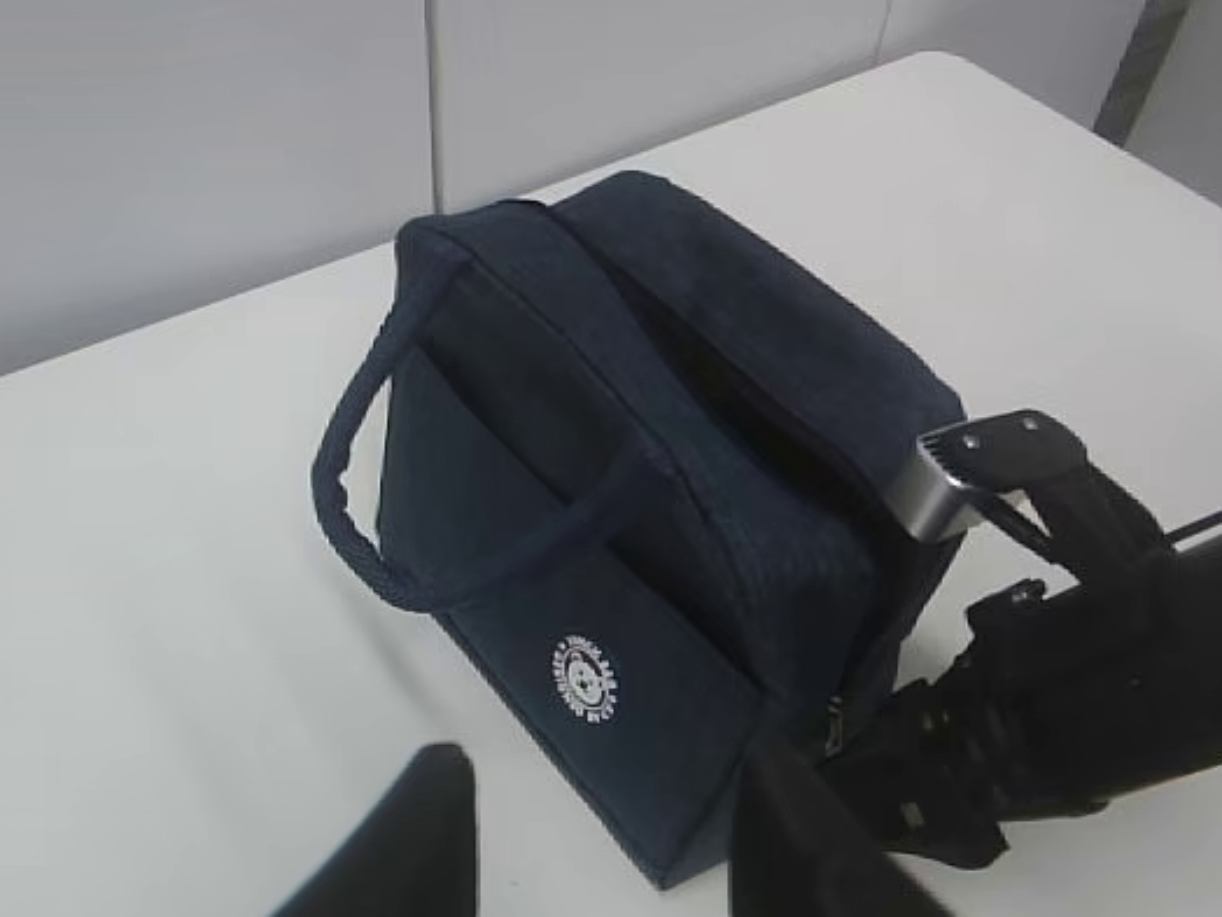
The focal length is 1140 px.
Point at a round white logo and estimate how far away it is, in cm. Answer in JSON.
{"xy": [579, 666], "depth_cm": 42.2}
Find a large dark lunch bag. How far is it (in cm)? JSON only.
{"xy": [654, 430], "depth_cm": 33.7}
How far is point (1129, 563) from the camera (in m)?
0.32
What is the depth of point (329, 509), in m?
0.39
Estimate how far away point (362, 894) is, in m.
0.09
